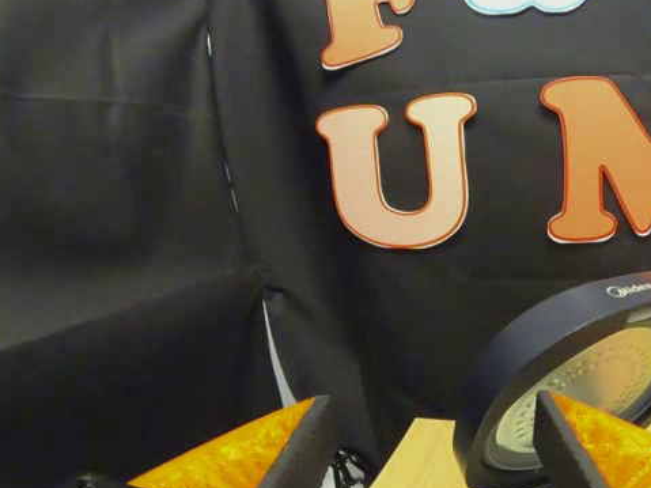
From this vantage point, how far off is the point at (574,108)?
0.568 metres

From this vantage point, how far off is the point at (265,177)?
0.932 metres

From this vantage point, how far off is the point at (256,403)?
0.946 metres

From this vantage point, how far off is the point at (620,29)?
0.505 metres

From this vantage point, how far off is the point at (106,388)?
0.626 metres

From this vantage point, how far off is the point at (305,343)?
1.011 metres

